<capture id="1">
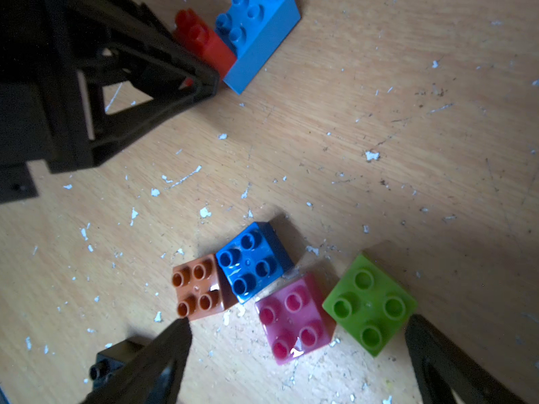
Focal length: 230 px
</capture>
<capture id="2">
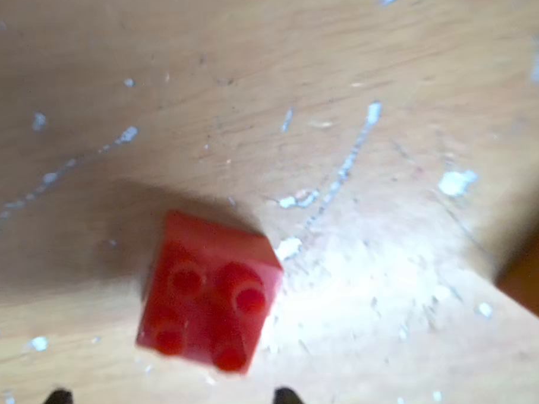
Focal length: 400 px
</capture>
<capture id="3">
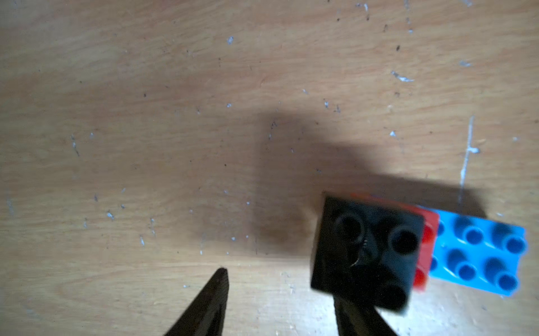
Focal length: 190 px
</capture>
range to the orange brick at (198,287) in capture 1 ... 140 mm
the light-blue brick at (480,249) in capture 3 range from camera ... 90 mm
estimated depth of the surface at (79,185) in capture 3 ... 148 mm
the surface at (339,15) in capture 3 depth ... 116 mm
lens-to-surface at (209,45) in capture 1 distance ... 128 mm
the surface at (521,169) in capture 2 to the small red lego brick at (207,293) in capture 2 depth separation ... 33 mm
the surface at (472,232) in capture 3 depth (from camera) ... 91 mm
